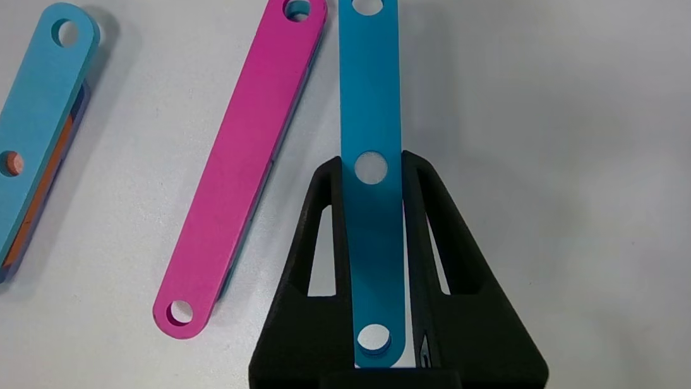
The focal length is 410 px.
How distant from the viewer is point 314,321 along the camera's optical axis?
8.1 centimetres

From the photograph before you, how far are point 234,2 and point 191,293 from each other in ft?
0.344

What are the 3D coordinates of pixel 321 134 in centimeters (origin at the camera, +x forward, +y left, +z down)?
(14.9, 0.9, -2.2)

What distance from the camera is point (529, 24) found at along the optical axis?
0.475 ft

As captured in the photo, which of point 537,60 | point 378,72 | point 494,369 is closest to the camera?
point 494,369

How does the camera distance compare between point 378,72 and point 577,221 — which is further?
point 577,221

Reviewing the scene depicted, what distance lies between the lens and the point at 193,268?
0.462ft

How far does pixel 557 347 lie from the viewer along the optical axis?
15.2cm

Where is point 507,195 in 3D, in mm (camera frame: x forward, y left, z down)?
(149, -58, 0)

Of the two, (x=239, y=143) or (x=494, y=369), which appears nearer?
(x=494, y=369)

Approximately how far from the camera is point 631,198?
5.83 inches

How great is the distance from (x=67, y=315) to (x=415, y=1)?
17.5 cm

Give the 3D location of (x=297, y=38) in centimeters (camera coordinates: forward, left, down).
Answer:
(13.4, 1.6, -5.2)

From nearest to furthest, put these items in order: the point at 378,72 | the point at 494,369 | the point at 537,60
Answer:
the point at 494,369, the point at 378,72, the point at 537,60

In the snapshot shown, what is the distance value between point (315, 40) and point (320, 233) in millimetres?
67

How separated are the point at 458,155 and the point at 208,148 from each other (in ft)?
0.299

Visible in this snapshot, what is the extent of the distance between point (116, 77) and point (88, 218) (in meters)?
0.054

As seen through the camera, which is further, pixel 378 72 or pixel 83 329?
pixel 83 329

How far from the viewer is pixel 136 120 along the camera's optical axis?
0.150 metres

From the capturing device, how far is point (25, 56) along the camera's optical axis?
138mm

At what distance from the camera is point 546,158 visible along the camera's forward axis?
14.8 cm

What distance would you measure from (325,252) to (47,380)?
12.0 centimetres

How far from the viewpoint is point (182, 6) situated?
14.7cm
